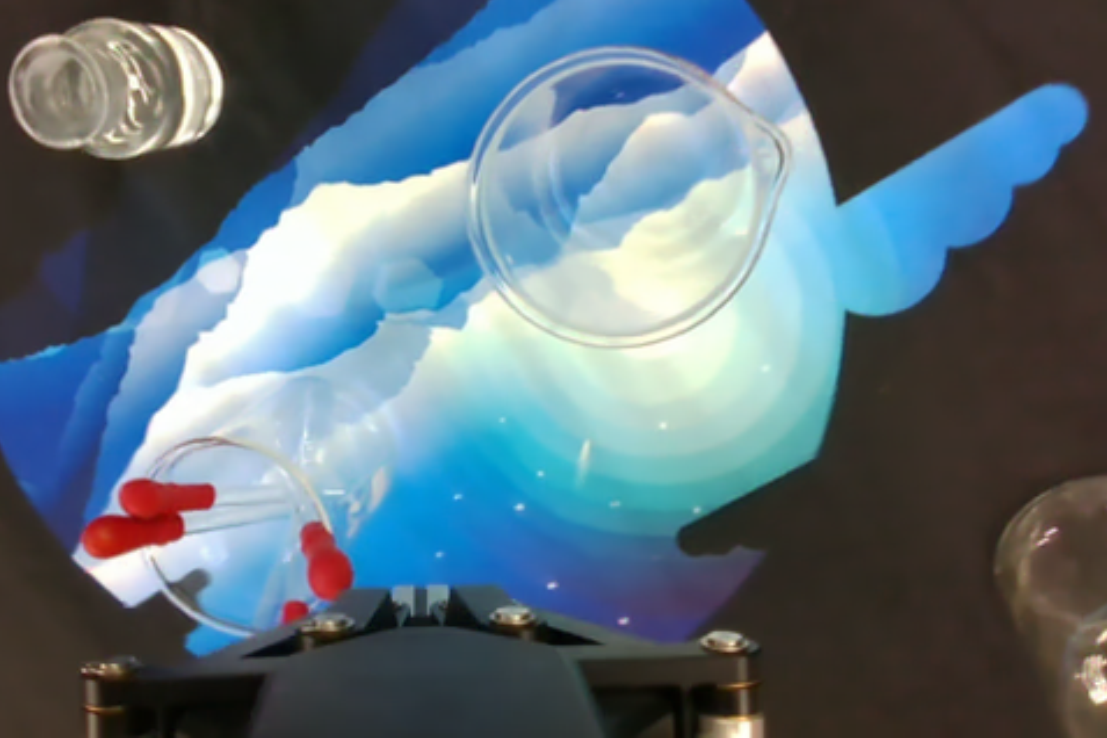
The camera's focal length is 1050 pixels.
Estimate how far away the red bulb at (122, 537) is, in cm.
34.6
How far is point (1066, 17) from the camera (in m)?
0.323
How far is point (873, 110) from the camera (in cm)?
34.5
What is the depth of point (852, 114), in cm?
34.7
